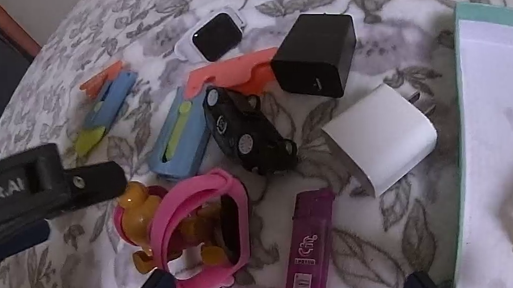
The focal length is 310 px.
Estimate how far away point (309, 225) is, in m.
0.148
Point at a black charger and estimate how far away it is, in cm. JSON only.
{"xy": [317, 55], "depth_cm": 16.3}
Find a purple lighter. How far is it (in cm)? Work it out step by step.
Location: (307, 269)
Opposite edges: (286, 268), (327, 273)
Span in pixels = sqrt((327 - 286)**2 + (273 - 268)**2) = 41 px
Actual span ~ 2.0 cm
Distance from the camera = focal length * actual span / span in pixels = 310 * 2.0 / 41 = 15.1 cm
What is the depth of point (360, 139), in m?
0.139
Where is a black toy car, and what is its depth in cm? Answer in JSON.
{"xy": [246, 133], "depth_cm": 15.6}
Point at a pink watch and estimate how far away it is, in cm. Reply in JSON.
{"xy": [206, 234], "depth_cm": 14.8}
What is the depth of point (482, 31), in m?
0.152
